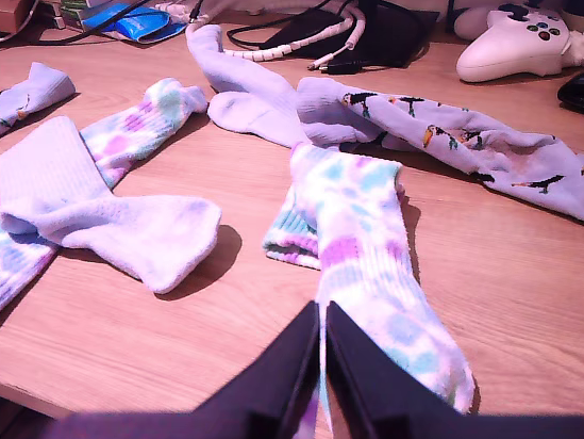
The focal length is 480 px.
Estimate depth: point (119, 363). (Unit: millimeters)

Its depth is about 249 millimeters.

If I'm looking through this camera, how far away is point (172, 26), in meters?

Roughly 0.66 meters.

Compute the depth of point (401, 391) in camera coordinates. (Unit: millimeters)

Roughly 84 millimeters from the viewpoint.

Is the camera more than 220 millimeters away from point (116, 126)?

Yes

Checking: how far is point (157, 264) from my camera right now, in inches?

Close to 11 inches.

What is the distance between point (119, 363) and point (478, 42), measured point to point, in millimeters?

Somewhere around 422 millimeters.

